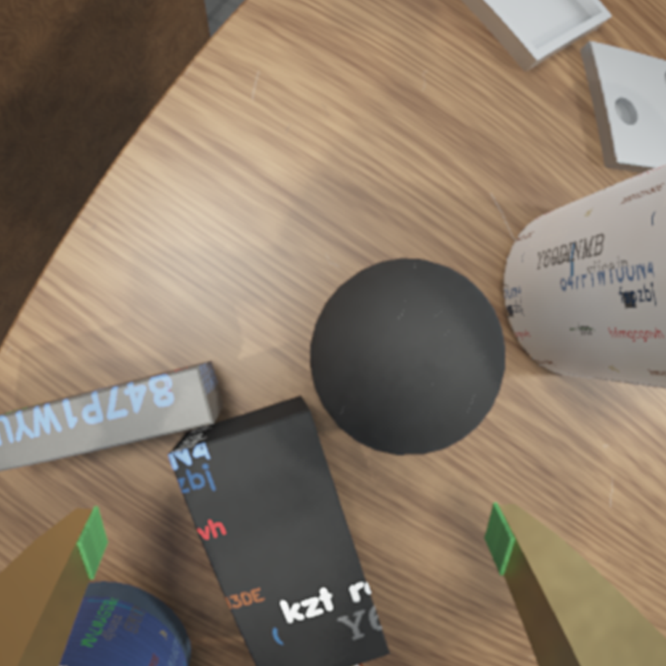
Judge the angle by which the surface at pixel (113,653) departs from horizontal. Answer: 90°
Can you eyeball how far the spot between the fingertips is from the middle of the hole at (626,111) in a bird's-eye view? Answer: 23.1 cm
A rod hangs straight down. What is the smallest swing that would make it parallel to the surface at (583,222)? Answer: 0°
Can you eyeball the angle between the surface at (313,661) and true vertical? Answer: 90°
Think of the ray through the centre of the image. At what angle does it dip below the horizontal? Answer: 83°
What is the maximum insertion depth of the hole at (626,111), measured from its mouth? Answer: 0.6 cm
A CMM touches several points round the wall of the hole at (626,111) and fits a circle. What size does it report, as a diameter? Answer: 1.5 cm
